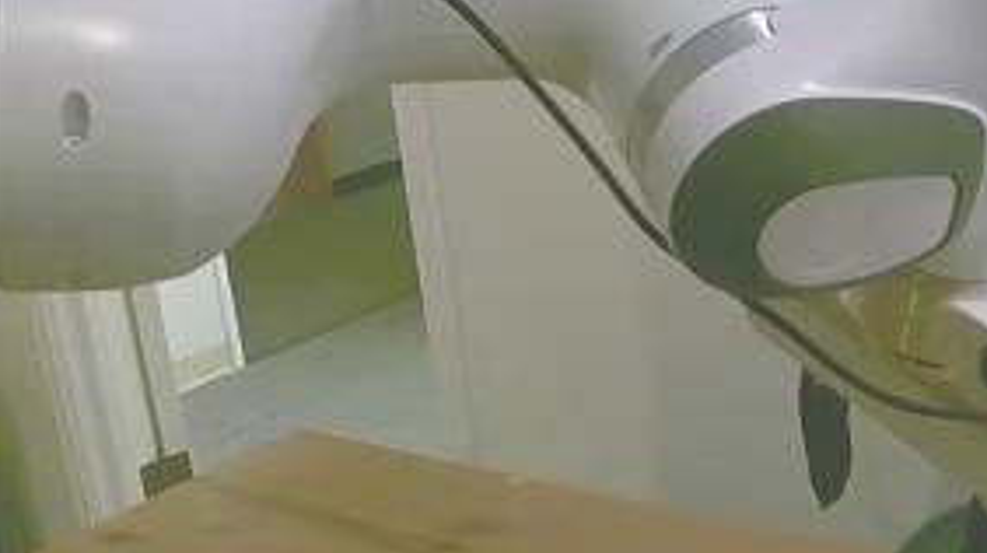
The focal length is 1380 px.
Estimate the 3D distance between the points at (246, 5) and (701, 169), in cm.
15.7
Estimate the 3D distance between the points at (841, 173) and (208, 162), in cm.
20.0
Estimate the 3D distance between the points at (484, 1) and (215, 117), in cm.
16.0
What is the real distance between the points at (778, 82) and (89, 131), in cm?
21.9
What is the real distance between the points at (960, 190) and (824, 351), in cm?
18.6
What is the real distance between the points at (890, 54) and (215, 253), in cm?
22.6
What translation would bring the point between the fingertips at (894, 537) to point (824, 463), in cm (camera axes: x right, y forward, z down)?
-3.5, 0.1, -3.7
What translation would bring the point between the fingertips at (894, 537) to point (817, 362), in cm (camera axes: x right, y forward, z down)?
-4.9, -4.6, -9.1
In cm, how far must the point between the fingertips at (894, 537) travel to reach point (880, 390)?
11.4
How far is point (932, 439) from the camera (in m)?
0.60
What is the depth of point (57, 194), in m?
0.37
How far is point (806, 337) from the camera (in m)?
0.65
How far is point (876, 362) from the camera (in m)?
0.61
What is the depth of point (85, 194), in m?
0.37
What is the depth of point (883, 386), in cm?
61.4
